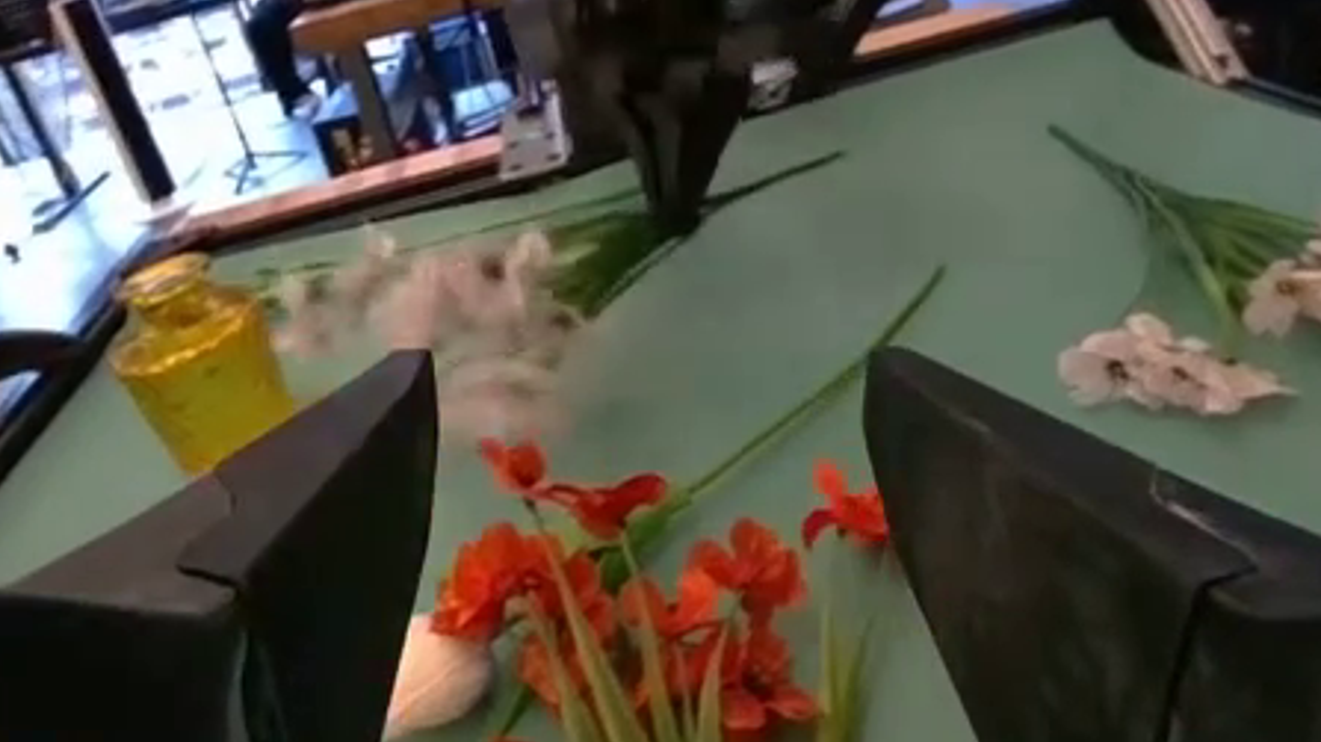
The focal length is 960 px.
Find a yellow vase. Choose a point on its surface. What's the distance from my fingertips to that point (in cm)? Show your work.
Where the fingertips would meet: at (651, 398), depth ≈ 11.0 cm
Yellow vase: at (193, 359), depth ≈ 43.3 cm
Ahead = object depth − fingertip depth = 43.3 − 11.0 = 32.3 cm
Right of the fingertips ≈ -17.7 cm
Down from the fingertips ≈ 3.9 cm
Total distance = √(ahead² + right² + down²) = √(32.3² + (-17.7)² + 3.9²) = 37.0 cm
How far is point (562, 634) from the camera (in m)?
0.276
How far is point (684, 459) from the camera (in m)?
0.383
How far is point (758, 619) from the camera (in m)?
0.285
